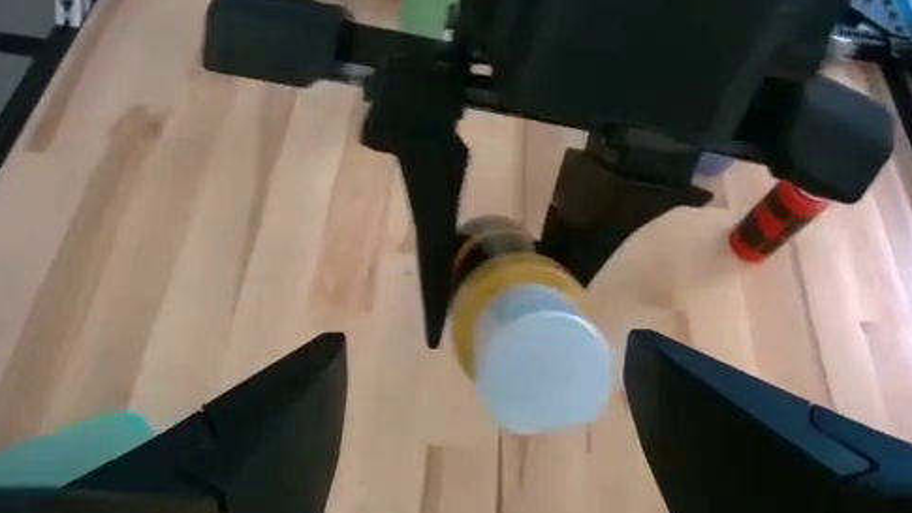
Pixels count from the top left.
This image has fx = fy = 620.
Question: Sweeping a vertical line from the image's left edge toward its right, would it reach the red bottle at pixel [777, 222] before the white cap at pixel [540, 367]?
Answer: no

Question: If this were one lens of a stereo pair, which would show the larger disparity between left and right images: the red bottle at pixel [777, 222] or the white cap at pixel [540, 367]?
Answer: the white cap

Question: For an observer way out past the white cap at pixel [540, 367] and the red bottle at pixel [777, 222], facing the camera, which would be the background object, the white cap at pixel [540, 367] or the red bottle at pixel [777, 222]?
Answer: the white cap

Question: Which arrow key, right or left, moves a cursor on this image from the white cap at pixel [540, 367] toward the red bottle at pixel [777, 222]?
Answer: right

